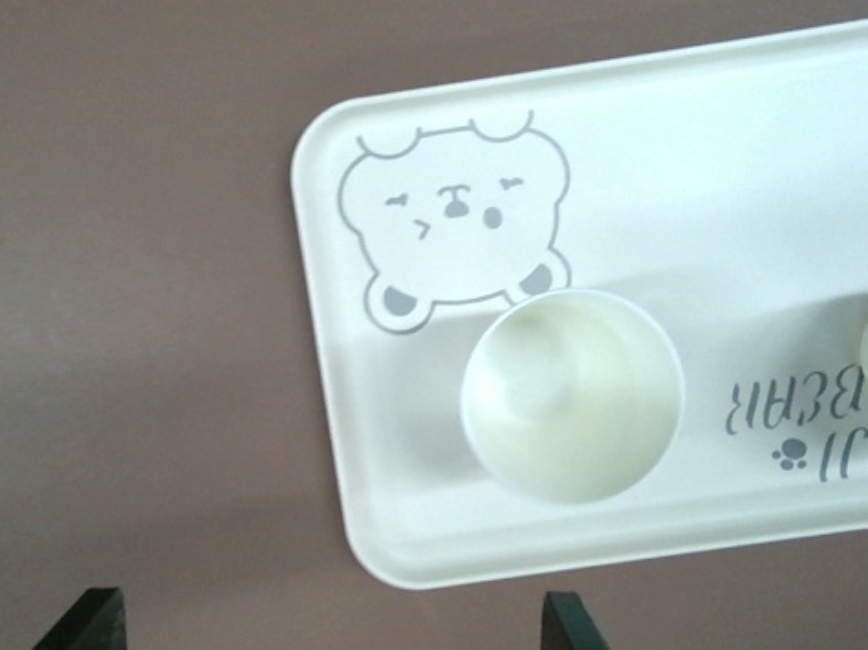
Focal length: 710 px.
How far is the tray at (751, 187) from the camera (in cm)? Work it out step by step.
Physical span ≈ 22.4 cm
Edges: (619, 61), (689, 550)
Span in pixels = √((689 - 619)² + (550 - 61)²) = 494 px
Depth = focal length × physical span / span in pixels = 710 × 22.4 / 494 = 32.2 cm
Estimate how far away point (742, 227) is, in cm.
31.6
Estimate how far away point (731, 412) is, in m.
0.325
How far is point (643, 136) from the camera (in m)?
0.313
